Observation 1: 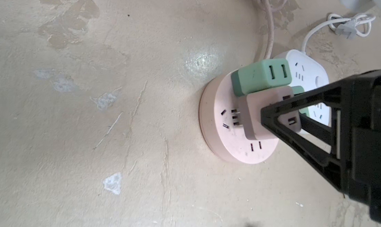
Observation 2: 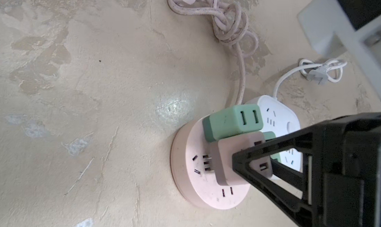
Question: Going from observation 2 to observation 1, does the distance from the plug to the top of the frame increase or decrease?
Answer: Decrease.

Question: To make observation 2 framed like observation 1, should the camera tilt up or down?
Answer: Down.

